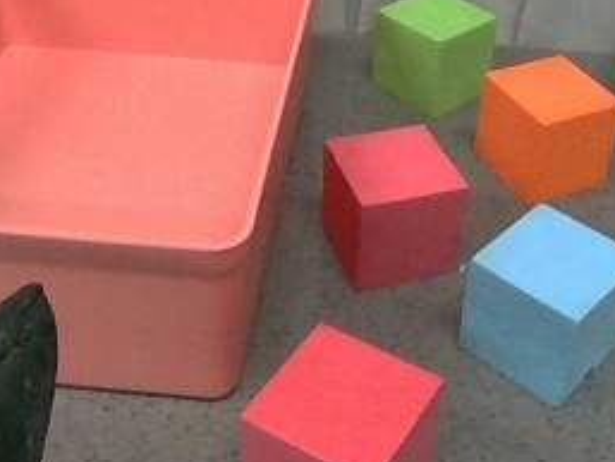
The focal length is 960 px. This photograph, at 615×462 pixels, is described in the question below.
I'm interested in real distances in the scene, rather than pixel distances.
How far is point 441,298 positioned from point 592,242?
0.293 ft

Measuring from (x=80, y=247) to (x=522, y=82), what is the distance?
0.986ft

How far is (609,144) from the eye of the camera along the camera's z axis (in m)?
0.569

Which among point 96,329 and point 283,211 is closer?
point 96,329

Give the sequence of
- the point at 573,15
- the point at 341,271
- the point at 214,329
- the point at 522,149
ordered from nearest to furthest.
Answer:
the point at 214,329
the point at 341,271
the point at 522,149
the point at 573,15

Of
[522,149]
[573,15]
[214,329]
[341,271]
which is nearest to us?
[214,329]

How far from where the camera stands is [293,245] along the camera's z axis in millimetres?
537

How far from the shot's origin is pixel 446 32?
0.613m

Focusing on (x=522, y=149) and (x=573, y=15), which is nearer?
(x=522, y=149)

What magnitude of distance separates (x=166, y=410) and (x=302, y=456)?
10.7cm

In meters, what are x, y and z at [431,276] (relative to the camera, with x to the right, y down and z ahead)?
(0.068, 0.024, 0.517)

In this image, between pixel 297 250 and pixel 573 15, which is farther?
pixel 573 15

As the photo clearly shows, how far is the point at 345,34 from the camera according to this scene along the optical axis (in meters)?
0.741

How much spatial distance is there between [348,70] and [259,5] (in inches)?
3.25

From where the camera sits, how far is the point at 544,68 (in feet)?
1.897

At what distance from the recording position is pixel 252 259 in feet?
1.372

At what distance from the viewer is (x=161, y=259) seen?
37.8 centimetres

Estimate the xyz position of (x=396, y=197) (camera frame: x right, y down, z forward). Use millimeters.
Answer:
(44, -17, 474)

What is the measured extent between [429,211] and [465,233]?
0.235 feet

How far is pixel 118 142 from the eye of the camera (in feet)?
1.998

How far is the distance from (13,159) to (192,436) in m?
0.245

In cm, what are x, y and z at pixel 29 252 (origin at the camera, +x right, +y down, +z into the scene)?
(-10.9, 0.8, 38.7)

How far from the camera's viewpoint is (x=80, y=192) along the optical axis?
0.568 metres
